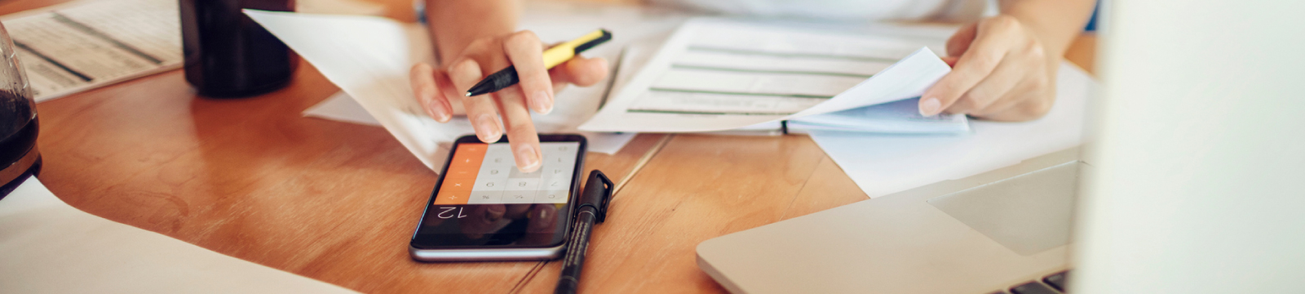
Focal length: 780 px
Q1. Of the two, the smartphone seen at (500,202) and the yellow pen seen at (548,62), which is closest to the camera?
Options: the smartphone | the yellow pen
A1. the smartphone

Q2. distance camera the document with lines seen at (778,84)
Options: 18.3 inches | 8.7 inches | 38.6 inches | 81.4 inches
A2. 18.3 inches

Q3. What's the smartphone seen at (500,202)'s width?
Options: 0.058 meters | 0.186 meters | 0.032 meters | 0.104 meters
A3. 0.058 meters

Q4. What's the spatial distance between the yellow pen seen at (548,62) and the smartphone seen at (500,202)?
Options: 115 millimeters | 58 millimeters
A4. 115 millimeters

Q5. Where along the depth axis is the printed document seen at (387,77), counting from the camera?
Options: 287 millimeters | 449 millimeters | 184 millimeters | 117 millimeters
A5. 449 millimeters

